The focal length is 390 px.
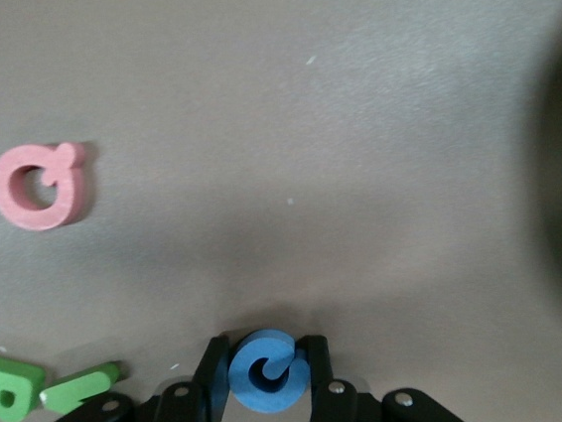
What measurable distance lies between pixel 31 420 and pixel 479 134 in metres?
0.22

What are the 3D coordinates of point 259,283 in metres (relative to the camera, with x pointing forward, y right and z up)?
(0.154, -0.008, -0.029)

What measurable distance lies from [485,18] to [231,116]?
9.9 cm

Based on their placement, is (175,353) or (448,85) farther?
(175,353)

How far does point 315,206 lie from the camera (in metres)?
0.15

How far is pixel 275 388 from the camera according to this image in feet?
0.49

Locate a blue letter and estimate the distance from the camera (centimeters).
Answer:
[265, 372], 14.8 centimeters

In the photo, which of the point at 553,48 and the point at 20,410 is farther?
the point at 20,410

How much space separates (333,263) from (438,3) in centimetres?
10.3

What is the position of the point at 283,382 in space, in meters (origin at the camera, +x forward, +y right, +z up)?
(0.150, 0.001, -0.068)

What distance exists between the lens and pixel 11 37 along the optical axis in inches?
5.84

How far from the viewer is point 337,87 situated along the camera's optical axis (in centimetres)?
14.3

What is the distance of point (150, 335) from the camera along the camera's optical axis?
0.523ft

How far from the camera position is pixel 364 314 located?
15.2 centimetres

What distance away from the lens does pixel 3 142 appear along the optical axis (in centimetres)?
15.4

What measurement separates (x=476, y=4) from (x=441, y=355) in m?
0.13

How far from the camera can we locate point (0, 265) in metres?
0.16
